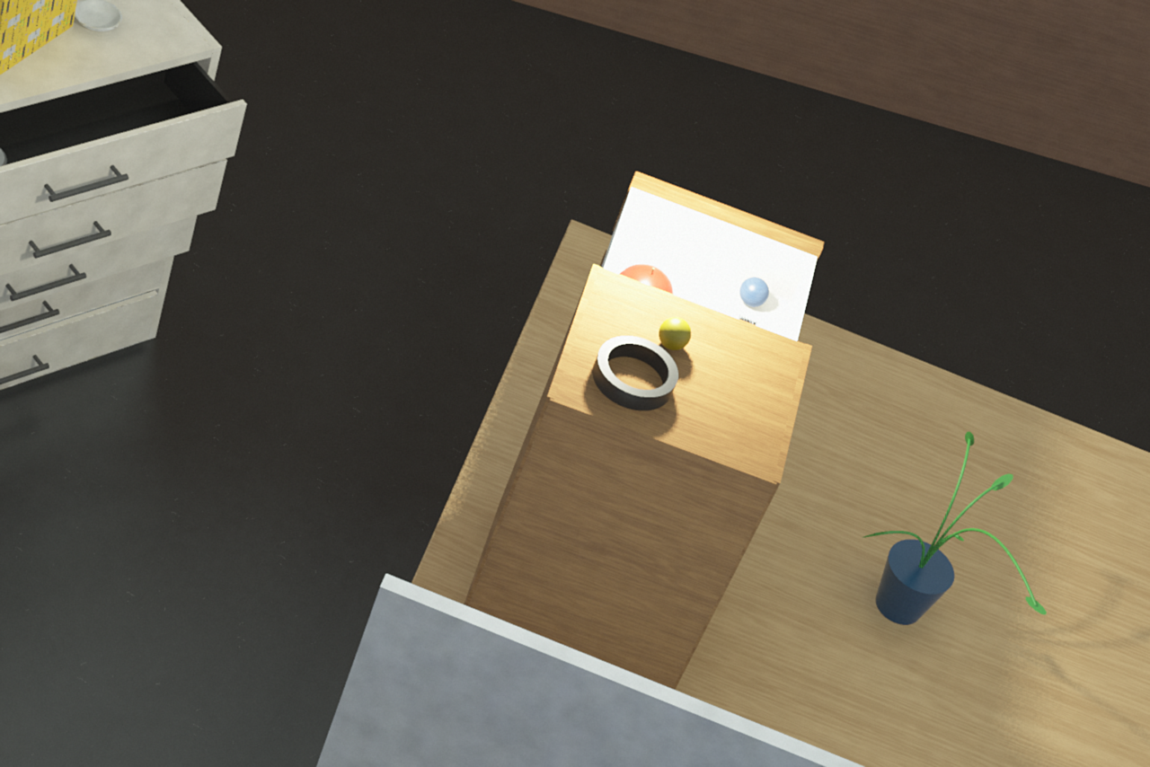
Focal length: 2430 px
What depth does the camera see the spot at pixel (399,500) at?
[a] 448 cm
[b] 231 cm
a
Depth estimate for the ball at (754,291), please.
[a] 607 cm
[b] 166 cm
[c] 318 cm
c
is the spot at pixel (179,94) more distant from the lens than the spot at pixel (652,649)
[a] Yes
[b] No
a
The spot at pixel (179,94) is how far from the ball at (754,291)?
[a] 312 cm
[b] 142 cm
b
